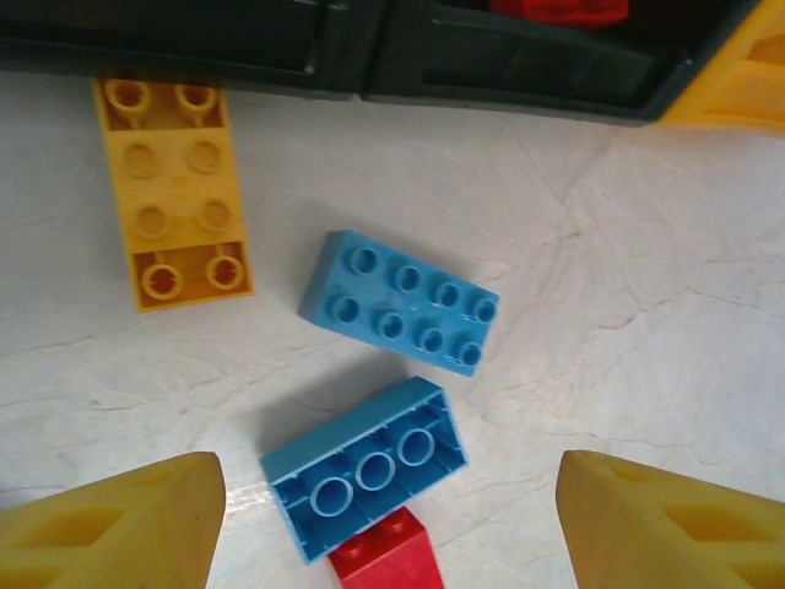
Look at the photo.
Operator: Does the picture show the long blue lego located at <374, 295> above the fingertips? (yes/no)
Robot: Yes.
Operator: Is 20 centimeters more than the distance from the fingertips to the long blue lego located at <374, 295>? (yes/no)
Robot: Yes.
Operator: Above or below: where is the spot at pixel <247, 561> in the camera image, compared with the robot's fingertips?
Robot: Below.
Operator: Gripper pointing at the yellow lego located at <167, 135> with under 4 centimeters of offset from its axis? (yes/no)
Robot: No.
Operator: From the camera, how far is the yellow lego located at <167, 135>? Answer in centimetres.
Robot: 12.6 centimeters.
